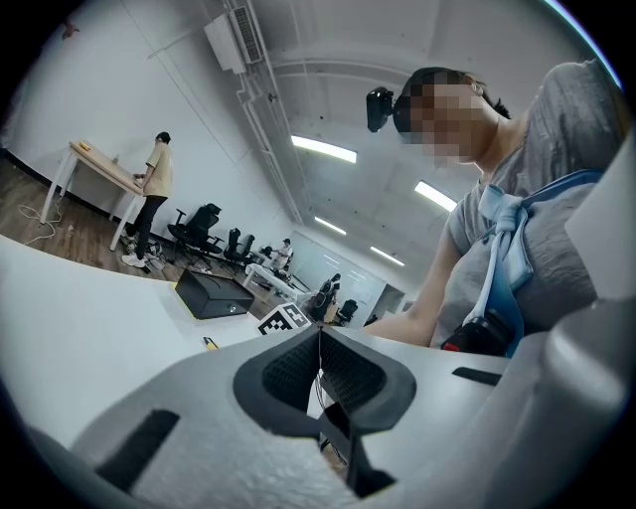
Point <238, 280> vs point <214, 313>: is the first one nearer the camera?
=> No
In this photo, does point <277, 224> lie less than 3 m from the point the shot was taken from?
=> No
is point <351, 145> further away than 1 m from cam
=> Yes
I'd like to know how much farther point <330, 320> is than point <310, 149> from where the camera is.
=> Approx. 1.32 m
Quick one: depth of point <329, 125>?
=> Approx. 2.36 m
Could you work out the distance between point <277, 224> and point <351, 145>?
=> Approx. 3.65 m
